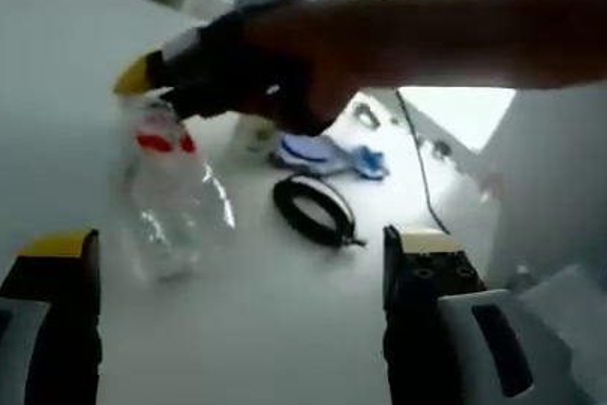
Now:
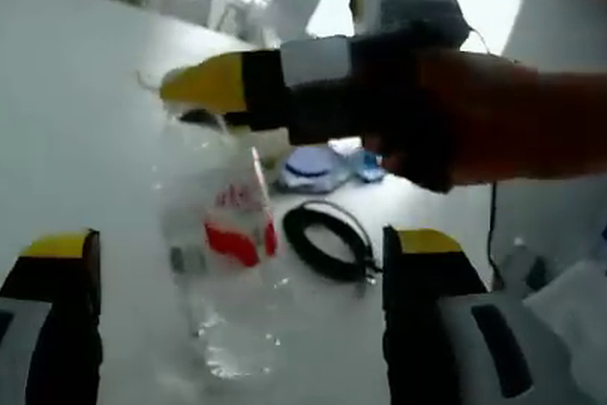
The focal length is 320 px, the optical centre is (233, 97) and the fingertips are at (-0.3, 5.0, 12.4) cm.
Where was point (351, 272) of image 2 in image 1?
[330, 237]
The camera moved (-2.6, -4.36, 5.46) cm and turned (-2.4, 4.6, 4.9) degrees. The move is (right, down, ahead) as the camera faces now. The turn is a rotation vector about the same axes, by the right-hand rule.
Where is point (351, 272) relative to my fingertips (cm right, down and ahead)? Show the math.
Same point in image 1: (330, 237)
Lens distortion: too large to triangulate
Depth ≈ 25.5 cm
Right of the camera ≈ 11.2 cm
Down from the camera ≈ 16.6 cm
Offset = (right, down, depth) − fingertips = (11.2, 16.6, 25.5) − (-0.3, 5.0, 12.4) = (11.5, 11.6, 13.1) cm
Between the fingers? no
